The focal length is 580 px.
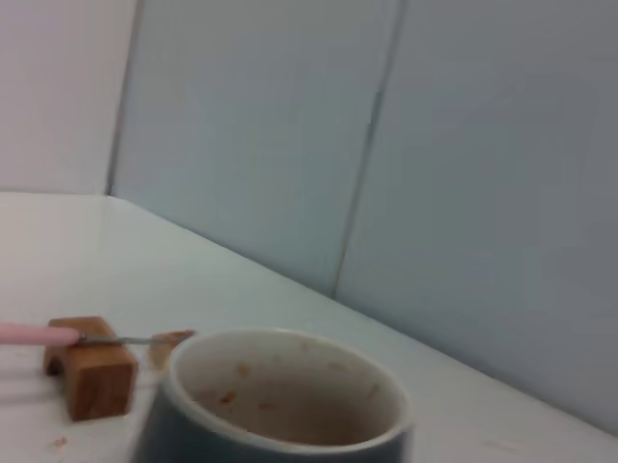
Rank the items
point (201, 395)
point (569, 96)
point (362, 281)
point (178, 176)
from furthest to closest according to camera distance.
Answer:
point (178, 176)
point (362, 281)
point (569, 96)
point (201, 395)

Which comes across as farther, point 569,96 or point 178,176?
point 178,176

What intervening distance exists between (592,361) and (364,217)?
0.753 ft

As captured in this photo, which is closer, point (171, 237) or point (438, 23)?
point (438, 23)

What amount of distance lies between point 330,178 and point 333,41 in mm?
133

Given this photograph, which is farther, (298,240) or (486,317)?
(298,240)

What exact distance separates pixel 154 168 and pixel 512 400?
1.660 feet

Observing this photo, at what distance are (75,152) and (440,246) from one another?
48.1 cm

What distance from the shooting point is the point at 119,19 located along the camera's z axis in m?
0.724

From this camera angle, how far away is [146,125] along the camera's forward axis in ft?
2.446

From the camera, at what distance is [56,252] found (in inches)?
21.00

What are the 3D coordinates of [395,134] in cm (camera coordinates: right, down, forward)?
(7.4, -9.1, 54.1)

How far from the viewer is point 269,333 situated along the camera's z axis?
0.750 ft

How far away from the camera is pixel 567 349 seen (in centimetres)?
46.3

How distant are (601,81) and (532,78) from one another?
0.050 meters

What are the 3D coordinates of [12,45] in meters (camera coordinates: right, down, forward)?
(-0.336, -0.208, 0.654)

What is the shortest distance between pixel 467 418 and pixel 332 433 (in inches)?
8.11

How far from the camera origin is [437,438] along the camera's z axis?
360 millimetres

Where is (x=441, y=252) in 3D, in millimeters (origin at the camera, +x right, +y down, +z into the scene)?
(112, 17, 521)

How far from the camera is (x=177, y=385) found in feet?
0.557

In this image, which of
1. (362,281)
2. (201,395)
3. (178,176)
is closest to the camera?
(201,395)

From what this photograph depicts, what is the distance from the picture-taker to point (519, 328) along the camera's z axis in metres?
0.483

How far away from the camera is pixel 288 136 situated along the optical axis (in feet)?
2.015
